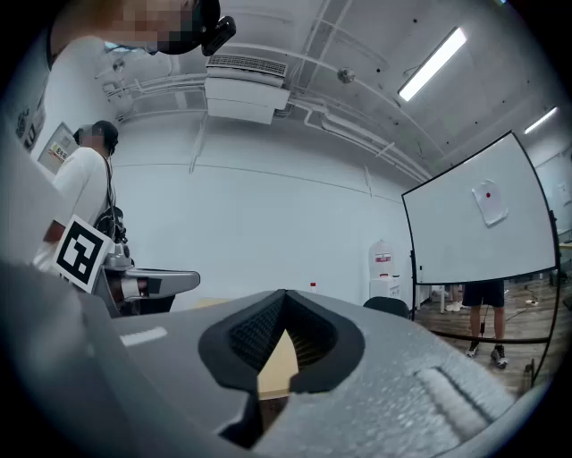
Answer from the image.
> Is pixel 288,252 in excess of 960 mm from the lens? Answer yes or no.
Yes
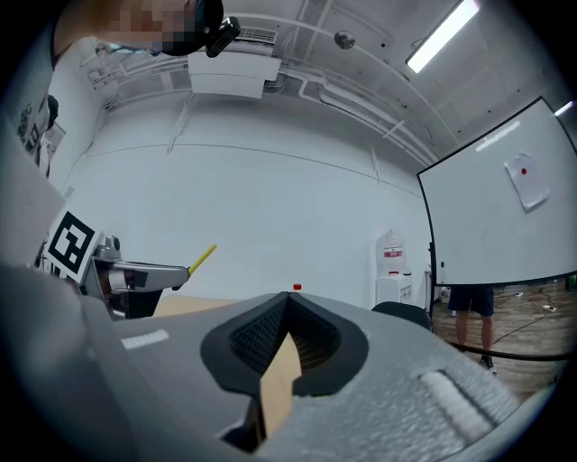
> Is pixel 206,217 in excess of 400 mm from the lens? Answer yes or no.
Yes
